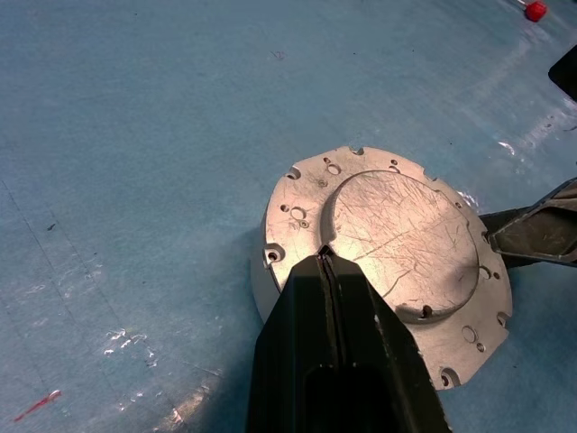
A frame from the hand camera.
Let me know the depth of the lid at (x=400, y=244).
(A) 72 mm
(B) 114 mm
(C) 180 mm
Answer:
(B) 114 mm
Let me know the depth of point (x=154, y=170).
(A) 116 mm
(B) 245 mm
(C) 169 mm
Answer:
(C) 169 mm
Let me know the depth of point (x=566, y=234).
(A) 311 mm
(B) 147 mm
Answer:
(B) 147 mm
Let me know the depth of point (x=183, y=146).
(A) 182 mm
(B) 100 mm
(C) 55 mm
Answer:
(A) 182 mm
Let me know the depth of point (x=267, y=19).
(A) 284 mm
(B) 131 mm
(C) 60 mm
Answer:
(A) 284 mm
Let me know the depth of point (x=101, y=301).
(A) 252 mm
(B) 129 mm
Answer:
(B) 129 mm
What's the depth of point (x=222, y=336) in this frame?
(A) 136 mm
(B) 277 mm
(C) 67 mm
(D) 33 mm
Answer:
(A) 136 mm
